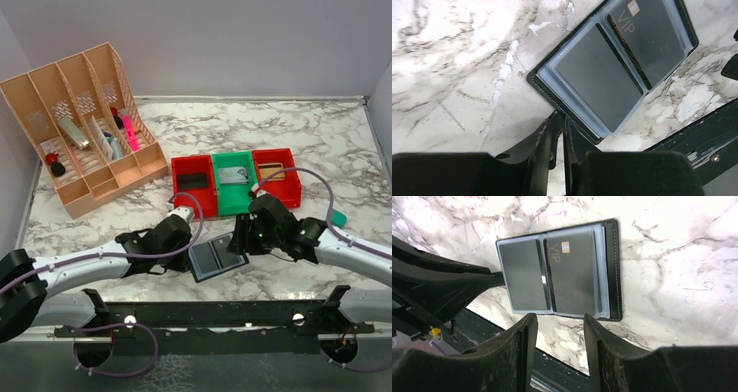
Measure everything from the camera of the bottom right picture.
longest dimension the dark plastic card printed VIP located at [573, 273]
1. 137 mm
2. 215 mm
3. 87 mm

3

So how far away from us is the dark plastic card printed VIP located at [573, 273] in this picture?
1. 189 mm
2. 286 mm
3. 126 mm
4. 83 mm

1

